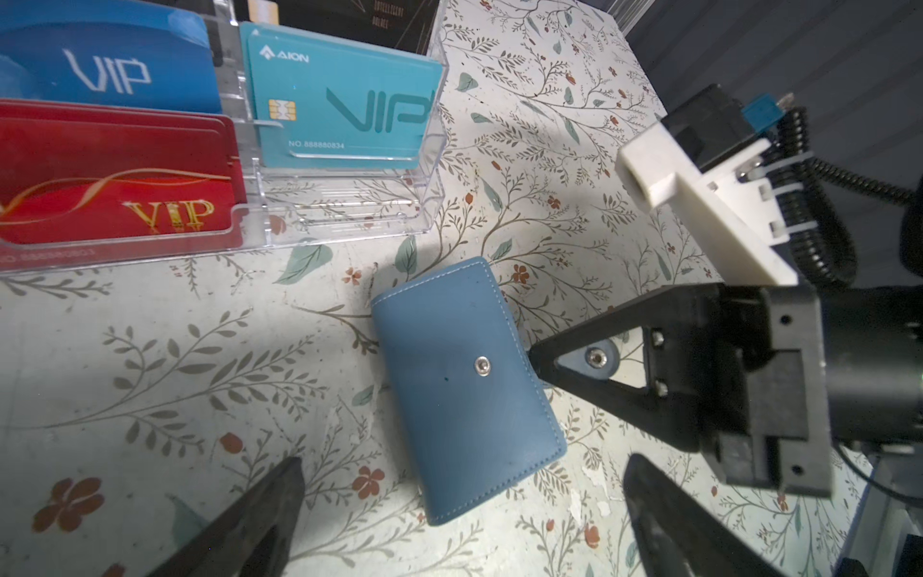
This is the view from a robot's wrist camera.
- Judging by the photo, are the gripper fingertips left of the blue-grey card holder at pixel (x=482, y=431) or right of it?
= left
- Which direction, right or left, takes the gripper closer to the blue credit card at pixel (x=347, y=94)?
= left
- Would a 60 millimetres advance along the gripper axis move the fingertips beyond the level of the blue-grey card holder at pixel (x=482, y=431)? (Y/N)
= Y
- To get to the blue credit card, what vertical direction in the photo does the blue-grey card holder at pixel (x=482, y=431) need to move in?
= up
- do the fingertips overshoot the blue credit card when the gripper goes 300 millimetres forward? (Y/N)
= Y
